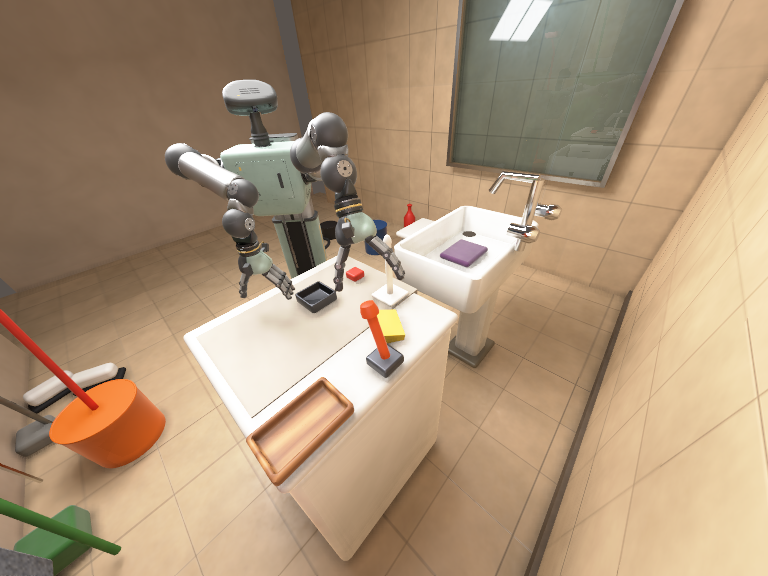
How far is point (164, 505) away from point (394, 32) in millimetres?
3645

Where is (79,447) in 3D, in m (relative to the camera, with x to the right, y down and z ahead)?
(-1.365, 0.715, 1.208)

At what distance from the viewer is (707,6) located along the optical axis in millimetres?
1331

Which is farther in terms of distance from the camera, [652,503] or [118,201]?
[118,201]

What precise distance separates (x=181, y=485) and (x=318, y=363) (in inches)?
47.83

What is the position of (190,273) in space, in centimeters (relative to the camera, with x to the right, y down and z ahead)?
(-203.3, -15.2, 283.1)

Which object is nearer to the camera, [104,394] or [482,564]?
[482,564]

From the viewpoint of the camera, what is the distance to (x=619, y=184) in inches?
73.30

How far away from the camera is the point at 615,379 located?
1240mm

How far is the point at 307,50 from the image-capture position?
125.20 inches

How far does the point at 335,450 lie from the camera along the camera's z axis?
611mm

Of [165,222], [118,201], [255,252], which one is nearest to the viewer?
[255,252]

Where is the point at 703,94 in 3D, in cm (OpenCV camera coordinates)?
(173.0, -104.8, 145.9)

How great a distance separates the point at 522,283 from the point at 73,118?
445.4cm

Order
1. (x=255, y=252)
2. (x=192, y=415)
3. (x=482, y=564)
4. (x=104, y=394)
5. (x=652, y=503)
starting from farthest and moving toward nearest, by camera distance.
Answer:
(x=192, y=415) > (x=104, y=394) > (x=482, y=564) > (x=255, y=252) > (x=652, y=503)

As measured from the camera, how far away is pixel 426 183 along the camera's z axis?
2924mm

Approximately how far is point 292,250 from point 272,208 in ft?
1.17

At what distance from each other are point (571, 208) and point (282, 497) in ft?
8.70

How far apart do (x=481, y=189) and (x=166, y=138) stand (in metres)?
3.53

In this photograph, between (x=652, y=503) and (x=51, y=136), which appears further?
(x=51, y=136)

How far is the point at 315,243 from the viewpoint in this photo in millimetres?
1489

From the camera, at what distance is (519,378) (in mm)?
1637

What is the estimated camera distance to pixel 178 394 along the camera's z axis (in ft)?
5.51
